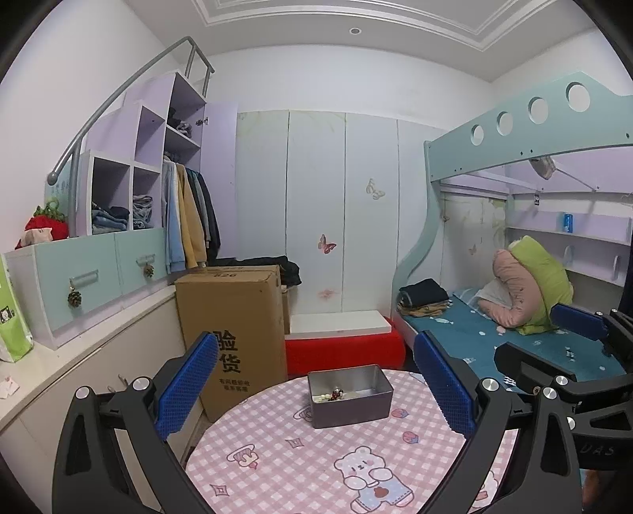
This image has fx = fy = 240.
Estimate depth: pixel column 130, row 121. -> 69 cm
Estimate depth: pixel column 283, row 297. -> 140 cm
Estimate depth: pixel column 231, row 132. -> 144 cm
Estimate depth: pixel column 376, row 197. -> 166 cm
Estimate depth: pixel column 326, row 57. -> 144 cm
